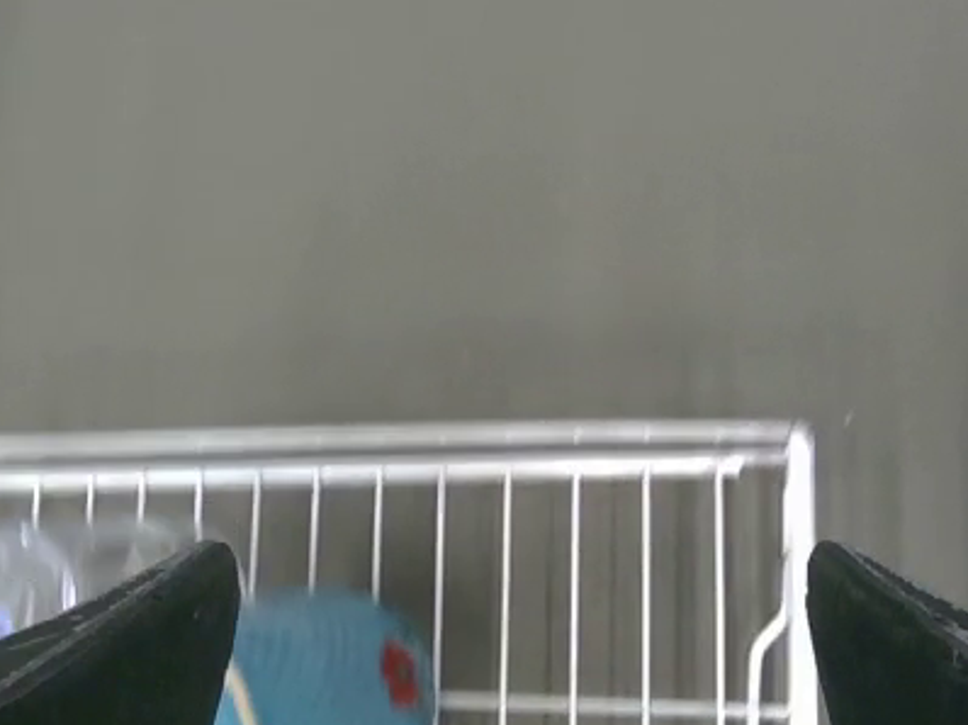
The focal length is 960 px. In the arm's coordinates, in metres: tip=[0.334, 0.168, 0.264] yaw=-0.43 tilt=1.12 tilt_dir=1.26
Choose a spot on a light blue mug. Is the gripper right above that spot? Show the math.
Light blue mug: pixel (327, 716)
Going straight down, the gripper lands at: (672, 623)
Offset right in the image ≈ -0.092 m
Offset up in the image ≈ -0.031 m
Image right, in the arm's axes = (cos(yaw), sin(yaw)) = (cos(-0.43), sin(-0.43)) = (0.909, -0.417)
Image up, in the arm's axes = (-sin(yaw), cos(yaw)) = (0.417, 0.909)
Move = offset right * image right + offset up * image up = -0.092 * (0.909, -0.417) + (-0.031) * (0.417, 0.909) = (-0.097, 0.010) m
Goal = tip + move = (0.334, 0.168) + (-0.097, 0.010) = (0.237, 0.178) m
Distance to move = sqrt((-0.097)^2 + 0.010^2) = 0.098 m
Lined up (within 0.02 m)? 0.098 >= 0.02, so no
